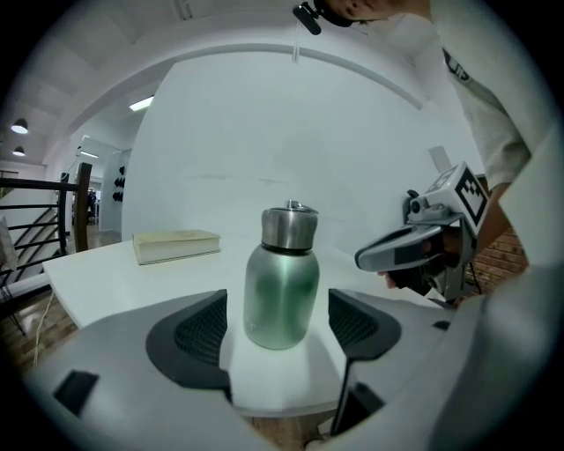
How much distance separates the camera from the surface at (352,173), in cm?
67.0
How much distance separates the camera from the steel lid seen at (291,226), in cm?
10.4
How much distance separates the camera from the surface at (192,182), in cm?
61.3
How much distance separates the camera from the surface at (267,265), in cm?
10.4
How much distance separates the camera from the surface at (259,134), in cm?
61.8
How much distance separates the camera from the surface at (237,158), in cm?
62.1
